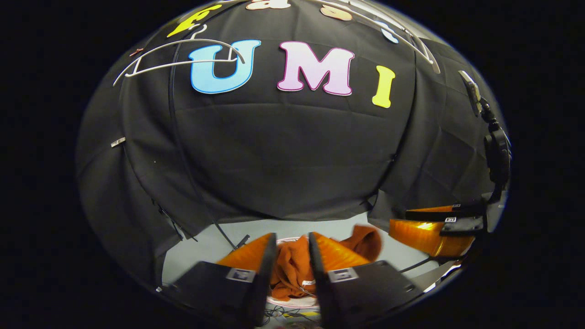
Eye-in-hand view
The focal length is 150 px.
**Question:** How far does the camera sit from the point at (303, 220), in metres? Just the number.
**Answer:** 0.844

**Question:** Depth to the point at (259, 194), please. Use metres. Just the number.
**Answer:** 0.777

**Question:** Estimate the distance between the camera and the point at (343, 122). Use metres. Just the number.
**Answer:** 0.612

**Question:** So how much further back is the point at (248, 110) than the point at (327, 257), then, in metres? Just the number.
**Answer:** 0.439

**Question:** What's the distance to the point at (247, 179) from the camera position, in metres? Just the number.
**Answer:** 0.709

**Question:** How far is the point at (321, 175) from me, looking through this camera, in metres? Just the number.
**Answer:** 0.757

